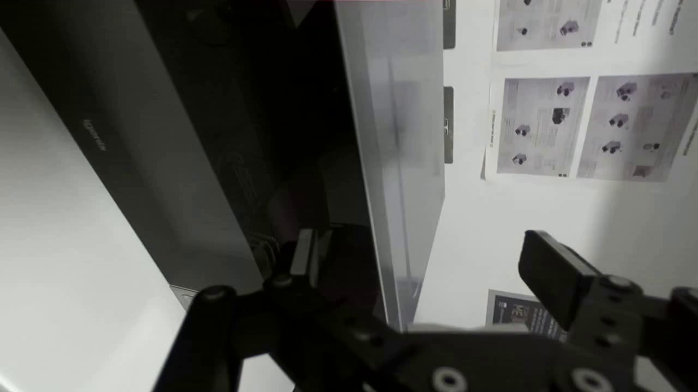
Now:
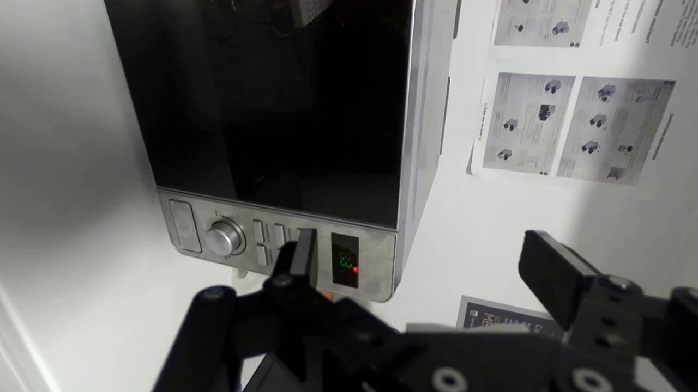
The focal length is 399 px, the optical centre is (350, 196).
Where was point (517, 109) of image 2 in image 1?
[528, 114]
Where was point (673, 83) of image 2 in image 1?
out of view
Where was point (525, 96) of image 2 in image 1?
[536, 101]
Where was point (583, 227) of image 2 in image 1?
[610, 224]
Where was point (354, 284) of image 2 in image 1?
hidden
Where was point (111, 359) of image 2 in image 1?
out of view
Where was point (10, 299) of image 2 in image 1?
out of view
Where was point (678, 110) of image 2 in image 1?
out of view
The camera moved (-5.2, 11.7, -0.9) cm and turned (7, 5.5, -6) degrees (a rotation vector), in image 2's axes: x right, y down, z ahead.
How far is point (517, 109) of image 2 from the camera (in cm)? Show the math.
Same point in image 1: (528, 114)
Lens distortion: small
With the camera's turn undone = (528, 114) rotated by (-7, -5.5, 6) degrees = (486, 182)
Parallax in y = 182 - 109 = 73 px
Pixels from centre = 182 - 196 = -14 px
Depth = (focal length * move down - pixels from centre * move ahead) / parallax = (399 * 11.7 - (-14) * (-0.9)) / 73 = (4668.3 - 12.6) / 73 = 4655.7 / 73 = 63.8 cm
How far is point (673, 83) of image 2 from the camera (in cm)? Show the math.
Same point in image 1: out of view, so can't triangulate
Estimated depth ≈ 56.3 cm
